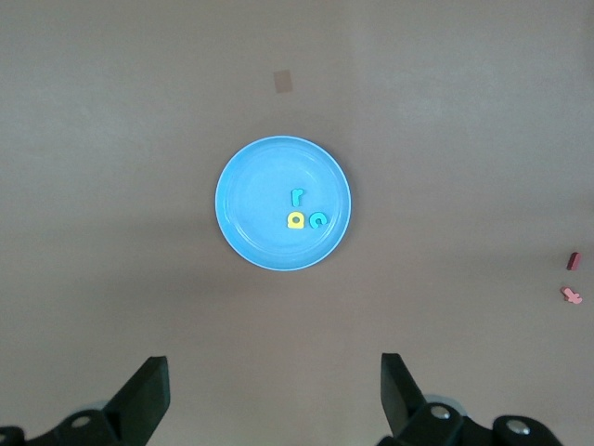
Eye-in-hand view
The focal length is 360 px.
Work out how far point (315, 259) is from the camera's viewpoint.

It's roughly 0.539 meters from the lens.

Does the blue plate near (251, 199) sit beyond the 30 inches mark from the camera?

no

